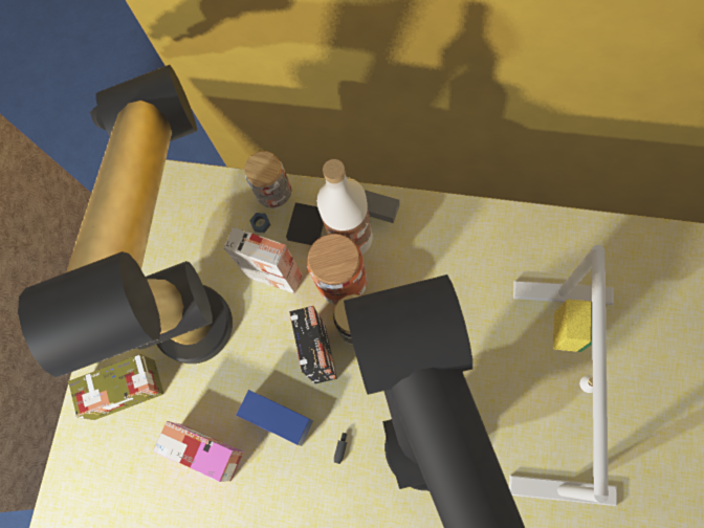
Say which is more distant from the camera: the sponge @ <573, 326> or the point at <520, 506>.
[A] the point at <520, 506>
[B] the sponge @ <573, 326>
A
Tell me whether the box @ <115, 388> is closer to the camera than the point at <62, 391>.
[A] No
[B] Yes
B
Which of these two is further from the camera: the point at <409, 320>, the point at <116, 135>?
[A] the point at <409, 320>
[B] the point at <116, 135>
B
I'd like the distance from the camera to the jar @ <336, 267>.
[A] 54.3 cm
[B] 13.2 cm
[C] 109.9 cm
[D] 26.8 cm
C
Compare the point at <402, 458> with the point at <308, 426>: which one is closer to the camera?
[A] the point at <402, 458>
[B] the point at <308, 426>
A
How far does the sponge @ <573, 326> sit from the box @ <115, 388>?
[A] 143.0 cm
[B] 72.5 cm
B
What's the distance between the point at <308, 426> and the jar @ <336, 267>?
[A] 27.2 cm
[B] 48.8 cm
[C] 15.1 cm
A
